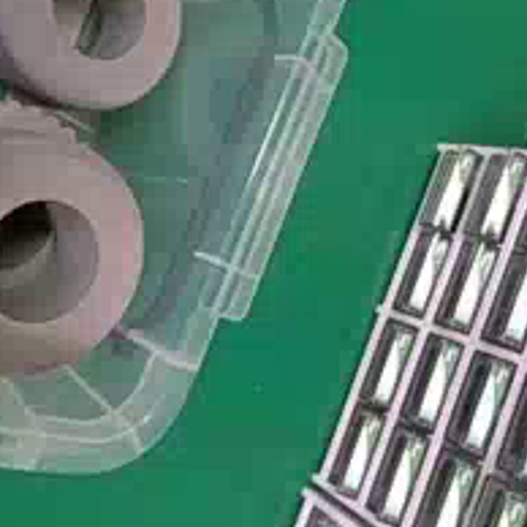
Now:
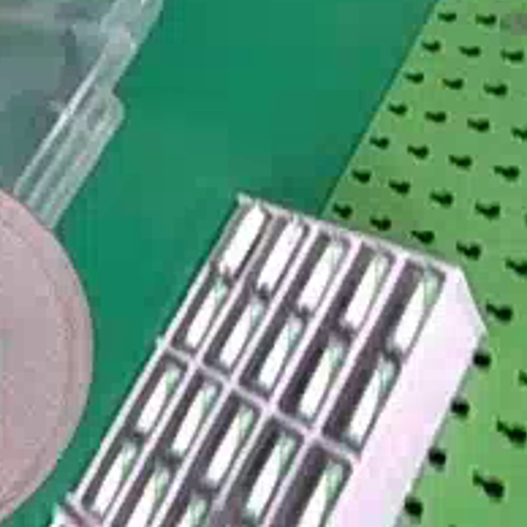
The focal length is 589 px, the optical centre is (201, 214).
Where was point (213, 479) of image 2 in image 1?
[475, 443]
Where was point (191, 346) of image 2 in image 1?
[418, 307]
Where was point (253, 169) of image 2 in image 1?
[450, 119]
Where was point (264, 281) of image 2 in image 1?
[489, 226]
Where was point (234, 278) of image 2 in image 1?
[452, 230]
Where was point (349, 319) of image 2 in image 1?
out of view
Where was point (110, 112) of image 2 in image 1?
[333, 58]
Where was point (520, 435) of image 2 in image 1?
out of view
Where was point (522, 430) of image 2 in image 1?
out of view
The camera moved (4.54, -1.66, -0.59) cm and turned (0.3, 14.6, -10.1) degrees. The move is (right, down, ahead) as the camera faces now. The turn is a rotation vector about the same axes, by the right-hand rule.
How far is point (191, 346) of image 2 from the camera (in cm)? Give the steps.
Match in image 1: (418, 307)
Lens distortion: small
Without the rotation = (418, 307) rotated by (-0.3, -14.6, 10.1) degrees = (241, 327)
Parallax in x = 241 - 191 = 50 px
Pixels from centre = 241 - 201 = 40 px
Depth = (focal length · move right - pixels from centre · move ahead) / parallax = (589 · 4.54 - 40 · (-0.59)) / 50 = (2674.06 - (-23.6)) / 50 = 2697.66 / 50 = 54.0 cm
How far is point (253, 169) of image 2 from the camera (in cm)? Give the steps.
Match in image 1: (450, 119)
Lens distortion: small
Without the rotation = (450, 119) rotated by (-0.3, -14.6, 10.1) degrees = (299, 158)
Parallax in x = 299 - 253 = 46 px
Pixels from centre = 299 - 201 = 98 px
Depth = (focal length · move right - pixels from centre · move ahead) / parallax = (589 · 4.54 - 98 · (-0.59)) / 46 = (2674.06 - (-57.82)) / 46 = 2731.88 / 46 = 59.4 cm
